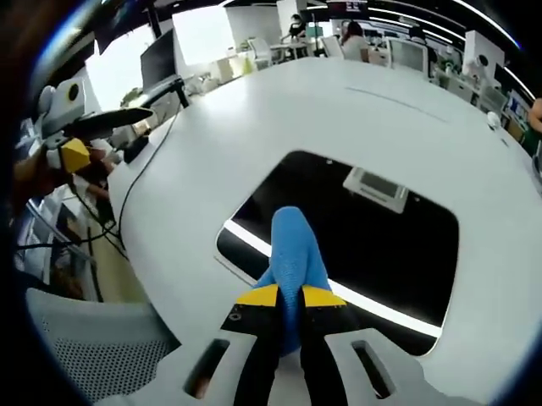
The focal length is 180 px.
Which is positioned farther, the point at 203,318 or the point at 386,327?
the point at 203,318

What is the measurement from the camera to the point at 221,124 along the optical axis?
0.327 meters

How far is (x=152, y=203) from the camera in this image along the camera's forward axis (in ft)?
0.736

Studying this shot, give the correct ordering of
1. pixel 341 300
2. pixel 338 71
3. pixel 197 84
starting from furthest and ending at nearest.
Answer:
pixel 197 84 > pixel 338 71 > pixel 341 300

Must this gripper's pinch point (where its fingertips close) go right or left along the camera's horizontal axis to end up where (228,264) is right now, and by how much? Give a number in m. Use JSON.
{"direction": "left", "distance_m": 0.058}

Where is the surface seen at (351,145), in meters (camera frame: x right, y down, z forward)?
(0.099, -0.085, 0.224)

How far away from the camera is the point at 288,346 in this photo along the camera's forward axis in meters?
0.087

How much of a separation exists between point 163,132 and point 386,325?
0.592 meters

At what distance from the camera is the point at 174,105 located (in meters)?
0.879

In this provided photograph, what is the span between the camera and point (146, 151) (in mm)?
350

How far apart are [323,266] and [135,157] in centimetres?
51.0

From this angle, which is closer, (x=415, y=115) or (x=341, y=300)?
(x=341, y=300)

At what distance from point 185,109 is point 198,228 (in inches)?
20.54

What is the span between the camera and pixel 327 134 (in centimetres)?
24.7

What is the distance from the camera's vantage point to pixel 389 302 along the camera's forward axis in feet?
0.351

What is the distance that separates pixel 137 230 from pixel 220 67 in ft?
15.646

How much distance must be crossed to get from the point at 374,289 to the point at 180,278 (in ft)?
0.583

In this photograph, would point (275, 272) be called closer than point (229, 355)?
No

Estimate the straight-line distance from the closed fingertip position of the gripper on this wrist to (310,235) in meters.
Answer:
0.036

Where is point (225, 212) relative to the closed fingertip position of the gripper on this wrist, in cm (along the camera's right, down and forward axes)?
(-7.1, -4.9, 6.1)

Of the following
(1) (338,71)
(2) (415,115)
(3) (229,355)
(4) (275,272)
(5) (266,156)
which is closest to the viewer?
(3) (229,355)

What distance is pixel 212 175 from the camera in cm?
23.0

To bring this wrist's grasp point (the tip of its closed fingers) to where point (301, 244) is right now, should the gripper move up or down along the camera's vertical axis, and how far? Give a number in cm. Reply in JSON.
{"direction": "up", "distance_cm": 3.0}

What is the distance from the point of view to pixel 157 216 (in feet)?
0.672

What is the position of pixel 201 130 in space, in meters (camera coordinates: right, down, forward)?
(-0.170, -0.164, 0.332)

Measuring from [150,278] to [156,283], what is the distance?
0.043 ft

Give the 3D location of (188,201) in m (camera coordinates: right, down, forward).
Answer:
(-0.118, -0.007, 0.209)
